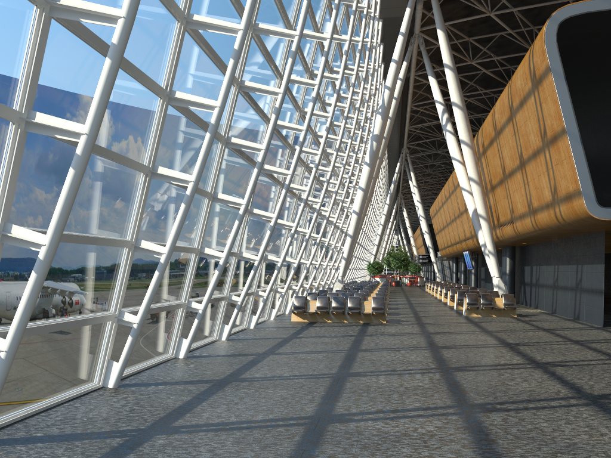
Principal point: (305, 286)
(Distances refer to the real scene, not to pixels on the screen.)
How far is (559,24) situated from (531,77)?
64.0 inches

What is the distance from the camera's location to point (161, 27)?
7.16 metres

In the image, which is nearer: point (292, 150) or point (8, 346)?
point (8, 346)

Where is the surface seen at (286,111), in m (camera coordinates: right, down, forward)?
(-0.51, -4.76, 14.31)

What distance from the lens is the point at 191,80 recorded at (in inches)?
331

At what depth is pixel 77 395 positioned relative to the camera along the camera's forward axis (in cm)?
736

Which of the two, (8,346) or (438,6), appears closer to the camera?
(8,346)

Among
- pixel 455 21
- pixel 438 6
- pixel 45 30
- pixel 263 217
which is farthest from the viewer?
pixel 455 21

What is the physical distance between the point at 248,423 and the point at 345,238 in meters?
32.7

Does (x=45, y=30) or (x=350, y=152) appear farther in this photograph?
(x=350, y=152)

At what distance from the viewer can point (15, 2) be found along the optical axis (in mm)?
4721

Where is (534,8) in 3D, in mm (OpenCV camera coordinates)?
(13883, -16834, 31833)

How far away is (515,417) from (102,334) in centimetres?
578

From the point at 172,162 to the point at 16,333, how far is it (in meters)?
4.23

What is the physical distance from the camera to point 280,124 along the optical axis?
1286 centimetres

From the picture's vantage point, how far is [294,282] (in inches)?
883

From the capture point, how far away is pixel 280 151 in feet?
48.3

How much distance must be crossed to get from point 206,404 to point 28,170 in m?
3.51

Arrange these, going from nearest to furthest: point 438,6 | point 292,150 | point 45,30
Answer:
point 45,30 < point 292,150 < point 438,6

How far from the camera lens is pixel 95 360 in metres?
7.78

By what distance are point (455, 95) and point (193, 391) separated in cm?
1979

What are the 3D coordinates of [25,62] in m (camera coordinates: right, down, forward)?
(-2.67, -2.14, 5.02)

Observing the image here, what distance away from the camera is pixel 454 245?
3999 cm
